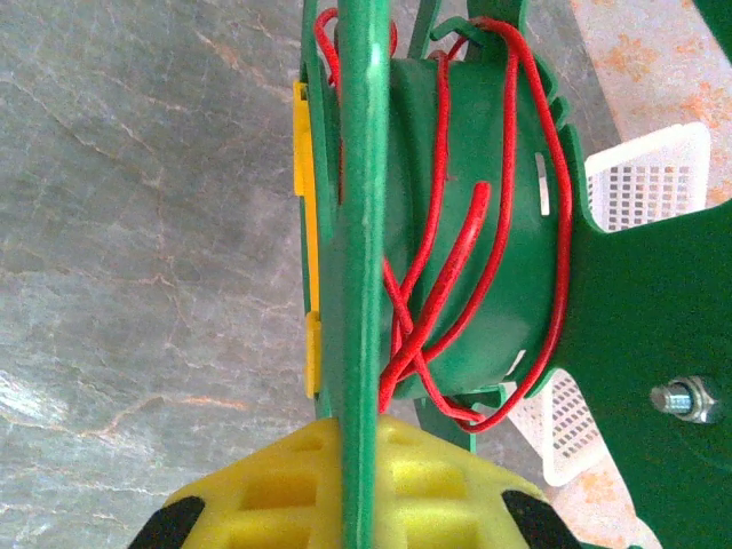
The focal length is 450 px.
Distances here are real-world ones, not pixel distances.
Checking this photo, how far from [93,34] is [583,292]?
303mm

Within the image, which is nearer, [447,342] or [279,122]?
[447,342]

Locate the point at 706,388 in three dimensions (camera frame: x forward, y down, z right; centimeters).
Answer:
(8.4, 2.1, 6.5)

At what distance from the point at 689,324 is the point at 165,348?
32.9 cm

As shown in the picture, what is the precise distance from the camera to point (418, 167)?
0.119 m

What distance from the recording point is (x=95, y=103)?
0.906 ft

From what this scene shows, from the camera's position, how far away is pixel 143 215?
30.6 cm

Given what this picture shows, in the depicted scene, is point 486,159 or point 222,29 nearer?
point 486,159

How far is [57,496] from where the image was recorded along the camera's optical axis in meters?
0.325

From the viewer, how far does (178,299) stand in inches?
13.10

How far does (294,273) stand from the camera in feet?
1.234

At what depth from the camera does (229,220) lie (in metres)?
0.337

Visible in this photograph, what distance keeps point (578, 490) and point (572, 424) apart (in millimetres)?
270

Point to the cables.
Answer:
(400, 343)

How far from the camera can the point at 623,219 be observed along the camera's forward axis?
547mm

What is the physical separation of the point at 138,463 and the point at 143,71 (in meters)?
0.287

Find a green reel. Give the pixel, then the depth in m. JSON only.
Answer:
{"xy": [503, 275], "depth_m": 0.123}

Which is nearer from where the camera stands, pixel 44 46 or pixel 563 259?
pixel 563 259

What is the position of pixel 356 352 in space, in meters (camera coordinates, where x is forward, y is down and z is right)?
(0.055, 0.009, -0.001)
